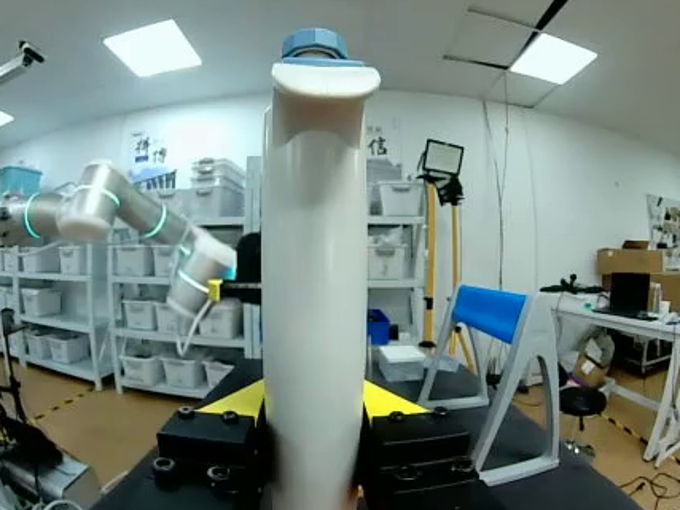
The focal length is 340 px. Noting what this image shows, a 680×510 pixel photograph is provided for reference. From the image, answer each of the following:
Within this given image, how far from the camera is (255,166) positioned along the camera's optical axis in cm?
219.3

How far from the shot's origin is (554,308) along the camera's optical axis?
7.055ft

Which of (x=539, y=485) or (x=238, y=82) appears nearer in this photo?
(x=539, y=485)

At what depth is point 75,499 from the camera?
627mm

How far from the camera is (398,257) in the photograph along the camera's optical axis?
2191 millimetres

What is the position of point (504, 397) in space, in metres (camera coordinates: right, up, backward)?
(0.208, -0.176, -0.359)

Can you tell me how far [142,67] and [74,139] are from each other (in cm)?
159.7

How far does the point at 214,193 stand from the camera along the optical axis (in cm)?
220.0

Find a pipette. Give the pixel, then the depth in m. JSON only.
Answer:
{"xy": [312, 351], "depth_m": 0.078}

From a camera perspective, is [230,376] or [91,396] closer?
[230,376]

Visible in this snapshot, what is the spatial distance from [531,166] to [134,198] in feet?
10.605

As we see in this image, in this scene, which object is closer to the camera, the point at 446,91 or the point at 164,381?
the point at 164,381

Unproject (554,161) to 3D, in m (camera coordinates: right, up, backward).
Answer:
(2.191, 0.940, -2.811)

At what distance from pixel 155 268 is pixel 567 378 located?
271.1 centimetres

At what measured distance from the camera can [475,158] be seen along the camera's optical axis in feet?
9.118

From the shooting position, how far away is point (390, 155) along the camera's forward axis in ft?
9.071

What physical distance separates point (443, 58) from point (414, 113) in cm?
64.4

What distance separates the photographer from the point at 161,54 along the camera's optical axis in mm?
1922
